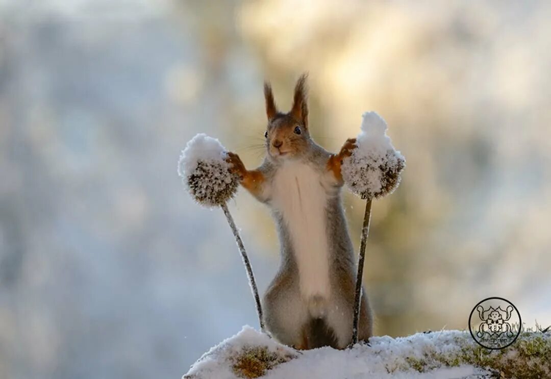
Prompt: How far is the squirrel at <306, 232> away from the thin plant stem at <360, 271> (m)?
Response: roughly 0.065 m

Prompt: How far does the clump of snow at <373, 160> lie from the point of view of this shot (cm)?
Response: The depth is 77.8 cm.

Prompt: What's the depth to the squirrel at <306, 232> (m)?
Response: The camera is 0.825 m from the squirrel at <306, 232>.

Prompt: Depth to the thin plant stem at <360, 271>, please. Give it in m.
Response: That's 0.788 m.

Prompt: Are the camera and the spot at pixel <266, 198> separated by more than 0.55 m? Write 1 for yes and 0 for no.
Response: 1

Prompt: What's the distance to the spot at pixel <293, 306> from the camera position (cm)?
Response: Estimated at 81.6 cm.

